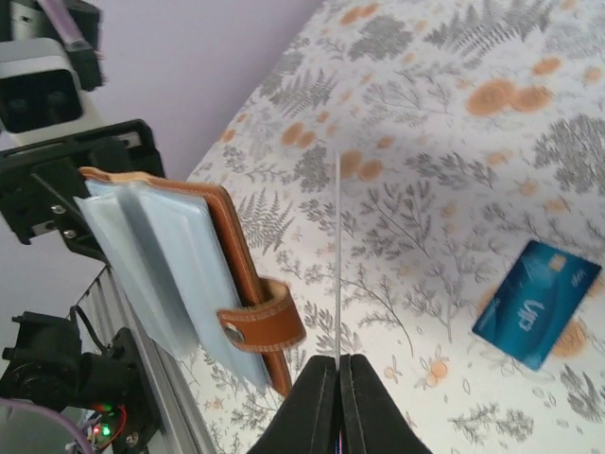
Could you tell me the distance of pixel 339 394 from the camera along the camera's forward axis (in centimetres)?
7.9

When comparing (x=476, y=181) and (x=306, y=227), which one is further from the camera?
(x=306, y=227)

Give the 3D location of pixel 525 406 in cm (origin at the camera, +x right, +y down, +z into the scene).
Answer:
(14.5, 11.6, 24.9)

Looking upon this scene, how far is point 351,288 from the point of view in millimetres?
390

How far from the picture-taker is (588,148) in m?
0.30

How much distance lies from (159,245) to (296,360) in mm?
238

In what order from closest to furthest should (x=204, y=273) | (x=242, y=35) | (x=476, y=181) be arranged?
(x=204, y=273)
(x=476, y=181)
(x=242, y=35)

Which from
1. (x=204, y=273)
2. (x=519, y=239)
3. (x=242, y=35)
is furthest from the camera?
(x=242, y=35)

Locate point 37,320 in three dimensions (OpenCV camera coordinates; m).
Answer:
(-0.293, 0.104, 0.471)

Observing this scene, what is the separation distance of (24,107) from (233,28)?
57.7 centimetres

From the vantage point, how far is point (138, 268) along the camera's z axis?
0.20 meters

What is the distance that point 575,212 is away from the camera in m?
0.28

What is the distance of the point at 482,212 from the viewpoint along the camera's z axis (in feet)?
1.10

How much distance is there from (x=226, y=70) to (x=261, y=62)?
2.77 inches

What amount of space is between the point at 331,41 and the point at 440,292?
0.50 meters

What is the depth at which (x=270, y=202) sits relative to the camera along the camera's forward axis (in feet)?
1.80

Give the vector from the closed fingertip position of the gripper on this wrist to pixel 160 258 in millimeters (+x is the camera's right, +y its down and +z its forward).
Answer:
(-79, -19, 110)

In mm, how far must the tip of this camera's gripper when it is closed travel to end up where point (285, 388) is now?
100

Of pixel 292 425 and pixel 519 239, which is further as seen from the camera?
pixel 519 239

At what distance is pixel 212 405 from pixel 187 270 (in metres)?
0.31

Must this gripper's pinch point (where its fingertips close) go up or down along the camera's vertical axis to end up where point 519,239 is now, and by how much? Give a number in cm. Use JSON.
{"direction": "up", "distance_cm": 2.5}

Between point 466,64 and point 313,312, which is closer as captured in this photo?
point 313,312

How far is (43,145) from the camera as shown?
0.858ft

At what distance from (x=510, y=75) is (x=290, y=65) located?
1.374 feet

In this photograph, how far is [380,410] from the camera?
63 millimetres

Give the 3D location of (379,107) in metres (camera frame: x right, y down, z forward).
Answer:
(0.096, -0.148, 0.497)

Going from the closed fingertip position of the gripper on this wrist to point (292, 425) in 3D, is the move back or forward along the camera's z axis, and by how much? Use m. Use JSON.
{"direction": "back", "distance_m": 0.033}
